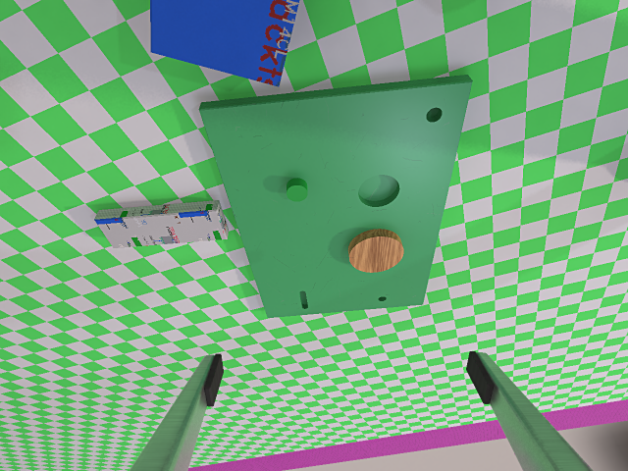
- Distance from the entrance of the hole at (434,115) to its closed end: 0.6 cm
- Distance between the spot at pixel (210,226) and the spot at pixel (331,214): 8.0 cm
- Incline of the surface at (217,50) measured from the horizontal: 0°
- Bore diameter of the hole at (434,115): 0.8 cm
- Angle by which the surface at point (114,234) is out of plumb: 90°
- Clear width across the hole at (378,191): 2.6 cm
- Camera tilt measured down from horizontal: 44°
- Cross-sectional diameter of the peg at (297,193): 1.3 cm
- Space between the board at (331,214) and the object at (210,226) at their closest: 0.8 cm
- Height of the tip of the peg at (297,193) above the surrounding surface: 0.7 cm
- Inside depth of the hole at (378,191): 0.6 cm
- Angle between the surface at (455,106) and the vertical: 90°
